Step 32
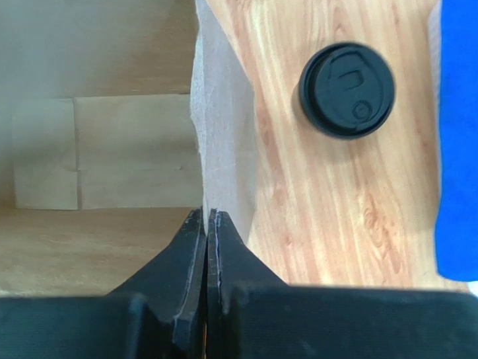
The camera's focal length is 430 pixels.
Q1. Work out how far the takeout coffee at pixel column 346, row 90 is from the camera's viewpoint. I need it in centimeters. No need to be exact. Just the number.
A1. 38

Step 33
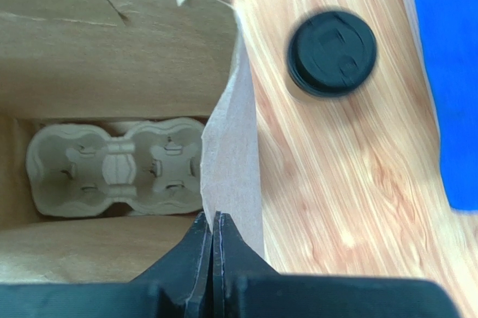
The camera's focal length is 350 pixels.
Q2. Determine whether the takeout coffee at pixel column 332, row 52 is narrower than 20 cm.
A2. yes

